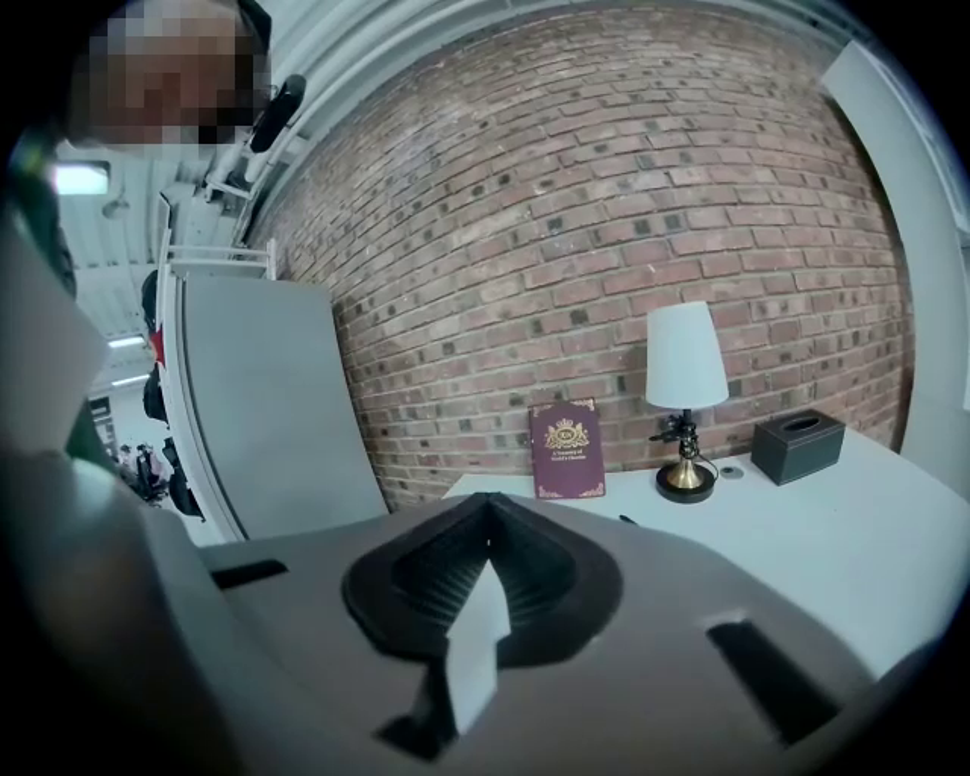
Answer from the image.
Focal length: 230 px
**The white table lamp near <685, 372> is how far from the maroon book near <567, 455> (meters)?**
roughly 0.290 m

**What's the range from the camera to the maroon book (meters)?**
roughly 0.480 m

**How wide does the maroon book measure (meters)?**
roughly 0.152 m

